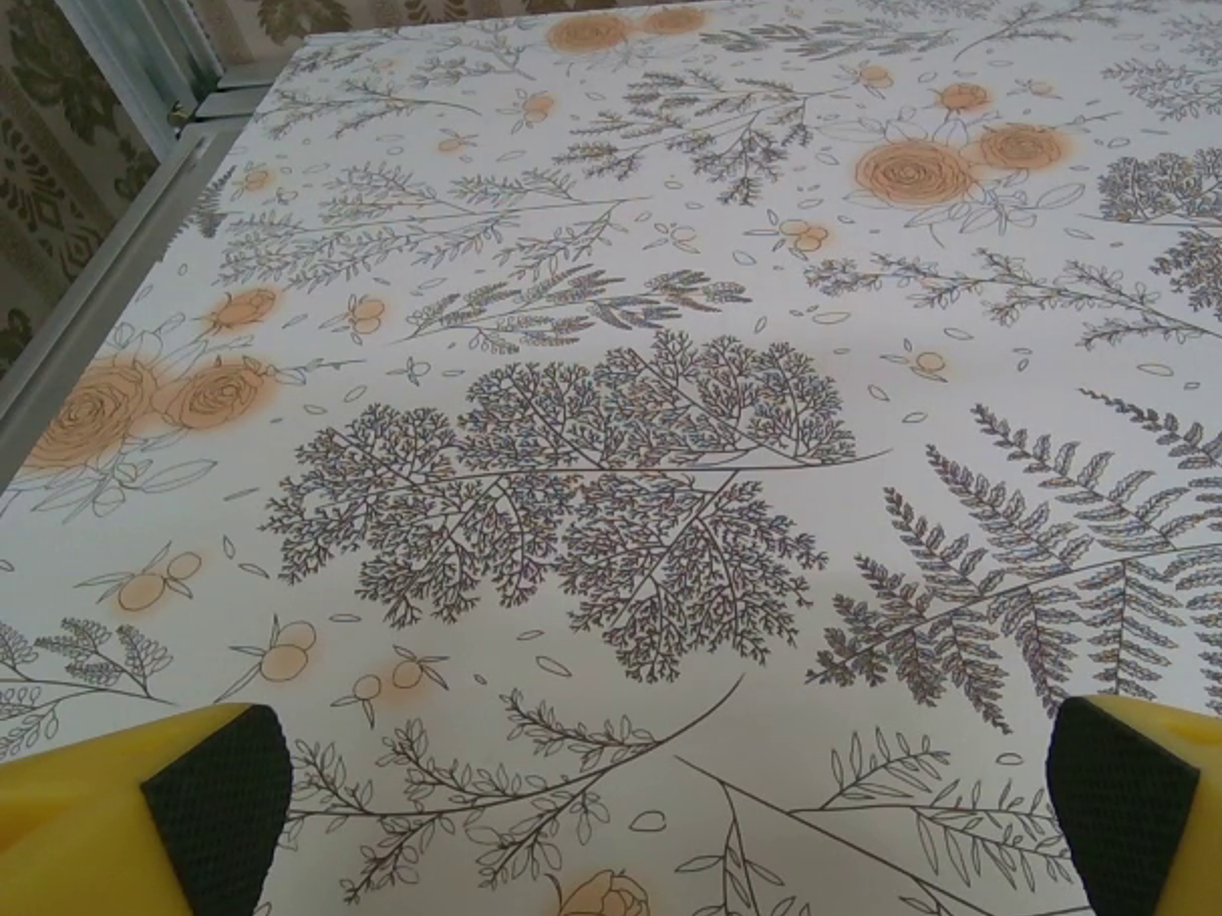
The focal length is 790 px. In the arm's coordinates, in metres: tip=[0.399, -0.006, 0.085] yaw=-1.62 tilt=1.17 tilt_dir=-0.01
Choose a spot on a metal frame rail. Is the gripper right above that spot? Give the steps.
Metal frame rail: at (111, 55)
Where the gripper would land: (696, 872)
Gap right in the picture: about -0.267 m
Gap up in the picture: about 0.354 m
Picture right, in the arm's axes = (cos(yaw), sin(yaw)) = (cos(-1.62), sin(-1.62)) = (-0.049, -0.999)
Picture up, in the arm's axes = (-sin(yaw), cos(yaw)) = (0.999, -0.049)
Move = gap right * picture right + gap up * picture up = -0.267 * (-0.049, -0.999) + 0.354 * (0.999, -0.049) = (0.367, 0.249) m
Target = tip + move = (0.399, -0.006) + (0.367, 0.249) = (0.766, 0.243) m
Distance to move = sqrt(0.367^2 + 0.249^2) = 0.443 m
Lined up (within 0.02 m)? 0.443 >= 0.02, so no
